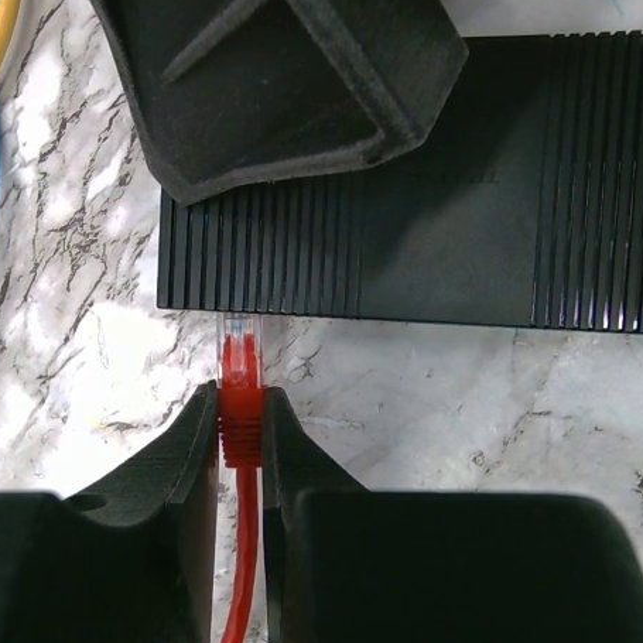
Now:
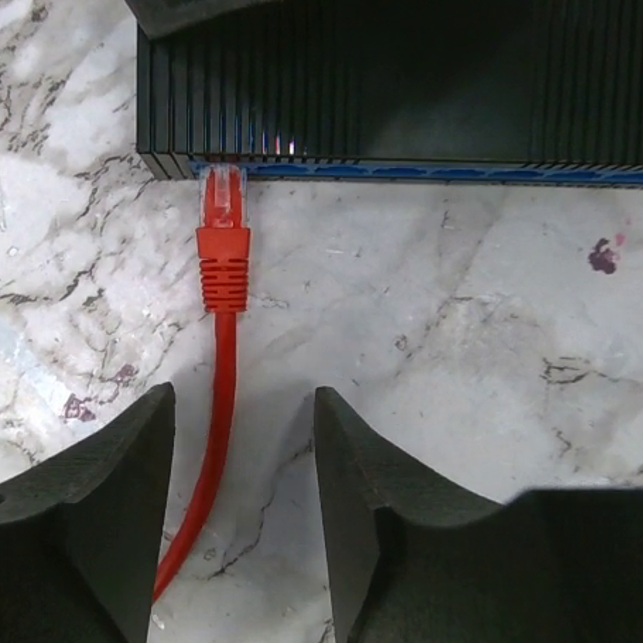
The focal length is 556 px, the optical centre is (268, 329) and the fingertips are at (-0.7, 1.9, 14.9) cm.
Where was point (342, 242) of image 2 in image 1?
[413, 364]
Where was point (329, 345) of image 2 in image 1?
[406, 462]
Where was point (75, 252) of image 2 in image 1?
[168, 384]
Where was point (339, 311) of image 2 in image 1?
[414, 429]
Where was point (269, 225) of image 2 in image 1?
[340, 352]
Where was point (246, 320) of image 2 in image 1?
[324, 440]
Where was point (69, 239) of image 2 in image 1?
[162, 373]
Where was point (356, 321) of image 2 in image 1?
[432, 438]
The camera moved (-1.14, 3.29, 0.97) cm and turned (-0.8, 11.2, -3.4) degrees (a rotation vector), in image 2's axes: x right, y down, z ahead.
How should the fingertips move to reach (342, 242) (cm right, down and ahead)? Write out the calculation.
In image 1: (413, 364)
Lens distortion: small
Without the rotation = (413, 364) rotated by (0.8, -11.2, 3.4) degrees = (299, 360)
Shift in y = 360 − 242 = 118 px
Pixels from centre = 360 − 329 = 31 px
Depth = (focal length × move down − pixels from centre × move ahead) / shift = (556 × 3.29 − 31 × 0.97) / 118 = (1829.24 − 30.07) / 118 = 1799.17 / 118 = 15.2 cm
Right of the camera = (x − centre x) × depth / focal length = (342 − 268) × 15.2 / 556 = 2.0 cm
Down from the camera = (y − centre y) × depth / focal length = (242 − 329) × 15.2 / 556 = -2.4 cm
Offset = (right, down, depth) − fingertips = (2.0, -2.4, 15.2) − (-0.7, 1.9, 14.9) = (2.7, -4.3, 0.3) cm
Would the fingertips close on that exact spot? no
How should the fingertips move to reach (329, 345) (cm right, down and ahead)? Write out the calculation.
In image 1: (406, 462)
Lens distortion: small
Without the rotation = (406, 462) rotated by (0.8, -11.2, 3.4) degrees = (287, 455)
Shift in y = 455 − 345 = 110 px
Pixels from centre = 455 − 329 = 126 px
Depth = (focal length × move down − pixels from centre × move ahead) / shift = (556 × 3.29 − 126 × 0.97) / 110 = (1829.24 − 122.22) / 110 = 1707.02 / 110 = 15.5 cm
Right of the camera = (x − centre x) × depth / focal length = (329 − 268) × 15.5 / 556 = 1.7 cm
Down from the camera = (y − centre y) × depth / focal length = (345 − 329) × 15.5 / 556 = 0.4 cm
Offset = (right, down, depth) − fingertips = (1.7, 0.4, 15.5) − (-0.7, 1.9, 14.9) = (2.4, -1.5, 0.6) cm
Would the fingertips close on that exact spot? maybe
